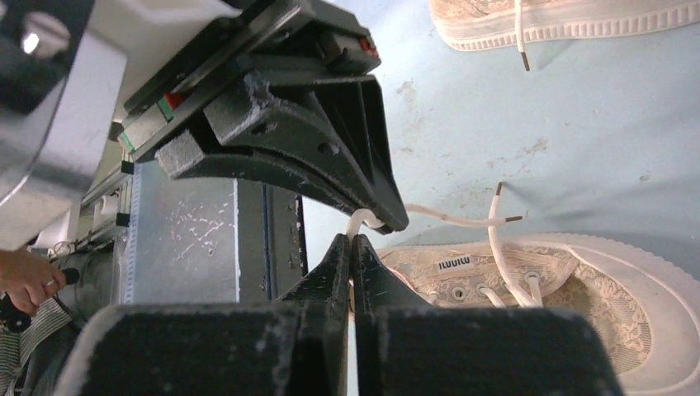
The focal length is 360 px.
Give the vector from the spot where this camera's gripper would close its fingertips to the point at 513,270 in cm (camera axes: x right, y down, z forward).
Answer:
(10.6, 2.9, 8.3)

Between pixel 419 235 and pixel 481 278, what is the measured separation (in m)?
0.101

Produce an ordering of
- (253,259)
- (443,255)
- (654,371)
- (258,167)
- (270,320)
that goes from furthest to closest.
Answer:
(253,259), (443,255), (654,371), (258,167), (270,320)

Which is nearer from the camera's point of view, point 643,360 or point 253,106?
point 253,106

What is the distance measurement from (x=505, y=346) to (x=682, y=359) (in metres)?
0.221

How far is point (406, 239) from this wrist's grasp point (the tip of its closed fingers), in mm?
201

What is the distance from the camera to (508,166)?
29.6 cm

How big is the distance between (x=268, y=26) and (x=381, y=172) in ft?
0.328

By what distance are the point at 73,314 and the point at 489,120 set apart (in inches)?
41.31

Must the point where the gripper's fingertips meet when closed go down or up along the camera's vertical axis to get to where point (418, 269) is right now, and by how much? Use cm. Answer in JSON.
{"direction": "down", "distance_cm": 3.3}

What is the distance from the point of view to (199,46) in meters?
0.100

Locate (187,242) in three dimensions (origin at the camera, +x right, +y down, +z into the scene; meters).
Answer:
(-0.275, 0.073, 0.589)

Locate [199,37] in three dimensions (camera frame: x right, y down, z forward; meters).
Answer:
(-0.042, -0.044, 0.097)

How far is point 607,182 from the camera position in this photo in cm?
25.1

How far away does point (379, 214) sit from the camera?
0.570ft

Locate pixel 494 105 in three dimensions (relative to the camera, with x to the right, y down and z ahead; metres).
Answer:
(0.125, -0.082, 0.313)

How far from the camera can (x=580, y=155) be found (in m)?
0.264

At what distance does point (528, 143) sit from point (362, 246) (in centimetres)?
22.5

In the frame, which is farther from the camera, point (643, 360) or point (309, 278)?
point (643, 360)

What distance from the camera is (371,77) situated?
17.2 cm

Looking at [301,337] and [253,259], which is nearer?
[301,337]

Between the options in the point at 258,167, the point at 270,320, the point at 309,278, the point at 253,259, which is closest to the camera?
the point at 270,320

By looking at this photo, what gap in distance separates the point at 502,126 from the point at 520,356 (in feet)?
1.005

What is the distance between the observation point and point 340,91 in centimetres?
15.6

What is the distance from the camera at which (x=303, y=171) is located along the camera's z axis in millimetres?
146

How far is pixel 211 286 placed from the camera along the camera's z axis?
0.521 meters

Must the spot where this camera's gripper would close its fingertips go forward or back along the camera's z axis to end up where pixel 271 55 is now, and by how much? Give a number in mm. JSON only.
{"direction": "back", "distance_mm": 42}
